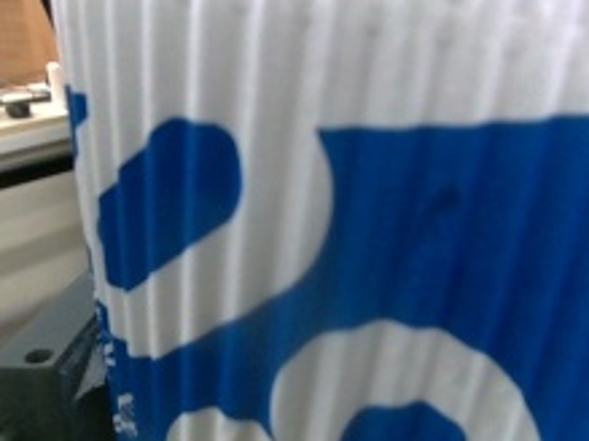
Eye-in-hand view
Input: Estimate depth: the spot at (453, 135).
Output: Roughly 0.04 meters
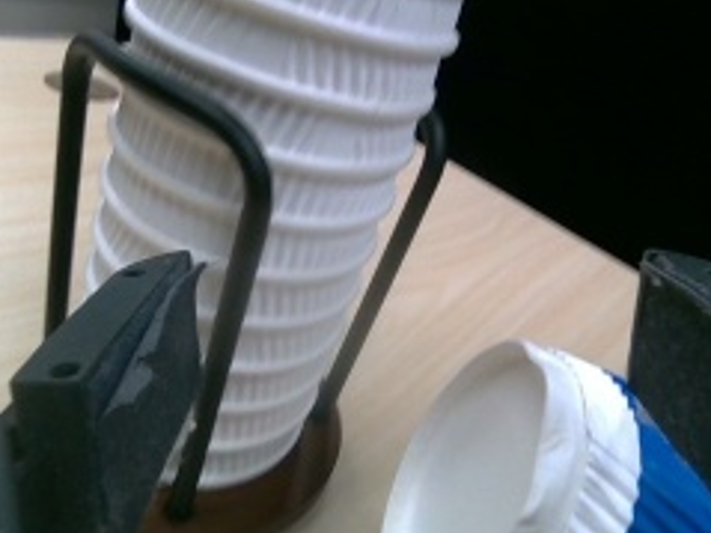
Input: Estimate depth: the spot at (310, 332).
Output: Roughly 0.18 meters
